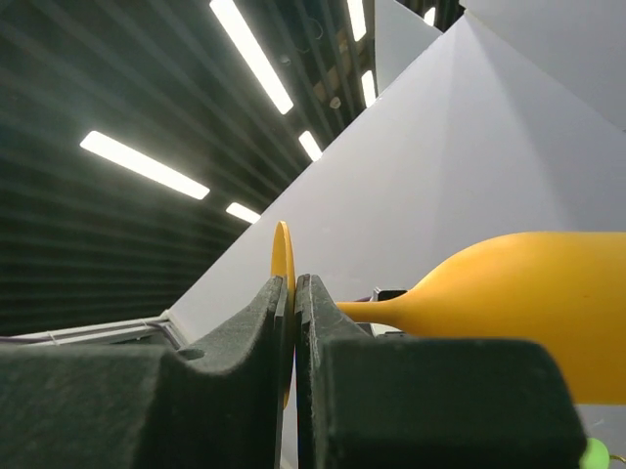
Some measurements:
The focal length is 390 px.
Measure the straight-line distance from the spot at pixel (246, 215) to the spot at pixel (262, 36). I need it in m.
1.869

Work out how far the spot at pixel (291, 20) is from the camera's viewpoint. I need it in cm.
219.4

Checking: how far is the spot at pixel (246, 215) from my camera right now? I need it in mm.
3724

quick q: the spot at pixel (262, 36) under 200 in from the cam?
Yes

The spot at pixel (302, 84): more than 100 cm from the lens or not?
Yes

